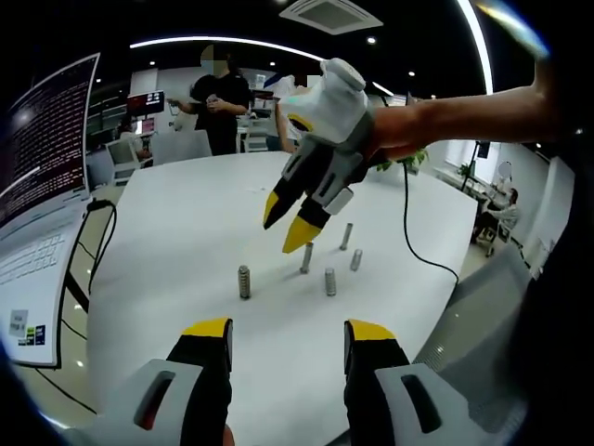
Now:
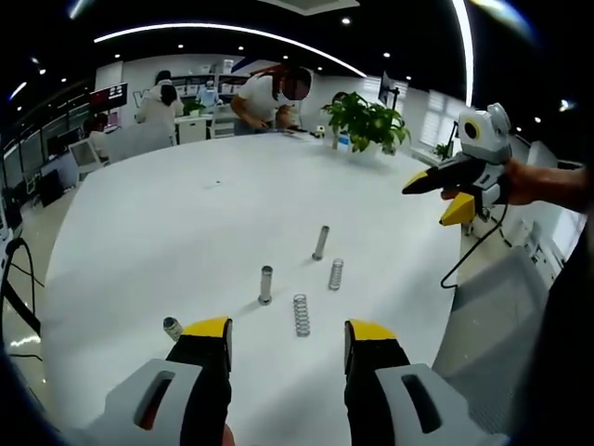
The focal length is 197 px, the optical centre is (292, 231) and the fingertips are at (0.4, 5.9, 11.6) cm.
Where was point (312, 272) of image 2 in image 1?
[337, 258]
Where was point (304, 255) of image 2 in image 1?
[332, 246]
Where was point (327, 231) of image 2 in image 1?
[351, 227]
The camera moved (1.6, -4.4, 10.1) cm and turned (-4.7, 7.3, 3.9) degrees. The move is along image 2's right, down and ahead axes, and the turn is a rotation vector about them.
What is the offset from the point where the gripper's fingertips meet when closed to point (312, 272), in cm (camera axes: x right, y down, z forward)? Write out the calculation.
In image 1: (337, 258)
Lens distortion: small
Without the rotation = (337, 258) rotated by (4.7, -7.3, -3.9) degrees = (312, 239)
Parallax in y = 239 - 272 = -33 px
Pixels from centre = 239 - 231 = 8 px
Depth = (focal length * move down - pixels from centre * move ahead) / parallax = (197 * (-4.4) - 8 * 10.1) / (-33) = (-866.8 - 80.8) / (-33) = -947.6 / (-33) = 28.7 cm
Right of the camera = (x - centre x) * depth / focal length = (312 - 292) * 28.7 / 197 = 2.9 cm
Down from the camera = (y - centre y) * depth / focal length = (272 - 231) * 28.7 / 197 = 6.0 cm
Offset = (right, down, depth) - fingertips = (2.9, 6.0, 28.7) - (0.4, 5.9, 11.6) = (2.5, 0.1, 17.1) cm
If I closed now, would that point be between the fingertips? no
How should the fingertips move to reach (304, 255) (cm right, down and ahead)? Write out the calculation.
In image 1: (332, 246)
Lens distortion: small
Without the rotation = (332, 246) rotated by (4.7, -7.3, -3.9) degrees = (307, 228)
Parallax in y = 228 - 255 = -27 px
Pixels from centre = 228 - 231 = -3 px
Depth = (focal length * move down - pixels from centre * move ahead) / parallax = (197 * (-4.4) - (-3) * 10.1) / (-27) = (-866.8 - (-30.3)) / (-27) = -836.5 / (-27) = 31.0 cm
Right of the camera = (x - centre x) * depth / focal length = (304 - 292) * 31.0 / 197 = 1.9 cm
Down from the camera = (y - centre y) * depth / focal length = (255 - 231) * 31.0 / 197 = 3.8 cm
Offset = (right, down, depth) - fingertips = (1.9, 3.8, 31.0) - (0.4, 5.9, 11.6) = (1.5, -2.1, 19.4) cm
If I closed now, would that point be between the fingertips? no
